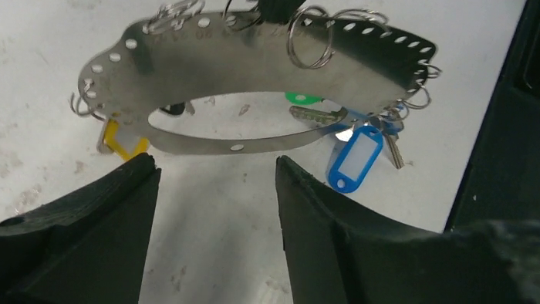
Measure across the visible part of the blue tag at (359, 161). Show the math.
Real span ~ 2.2 cm
Endpoints: (341, 150), (370, 168)
Span in pixels = sqrt((370 - 341)**2 + (168 - 150)**2) = 34 px
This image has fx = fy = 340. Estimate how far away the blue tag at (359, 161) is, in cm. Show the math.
Distance = focal length * real span / span in pixels = 340 * 2.2 / 34 = 22.0 cm
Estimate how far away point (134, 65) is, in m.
0.128
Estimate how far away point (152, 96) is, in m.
0.143
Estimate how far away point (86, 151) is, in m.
0.207
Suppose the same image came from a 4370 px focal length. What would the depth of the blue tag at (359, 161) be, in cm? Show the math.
Distance = focal length * real span / span in pixels = 4370 * 2.2 / 34 = 282.8 cm
